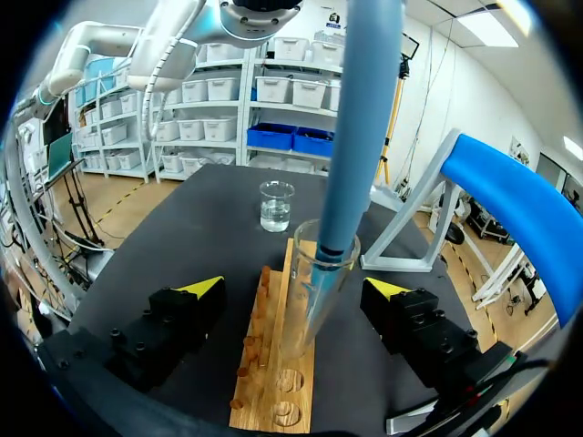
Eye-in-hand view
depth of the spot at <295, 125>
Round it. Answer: About 208 cm
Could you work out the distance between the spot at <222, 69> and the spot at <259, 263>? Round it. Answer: About 233 cm
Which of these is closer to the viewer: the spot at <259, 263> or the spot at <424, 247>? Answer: The spot at <259, 263>
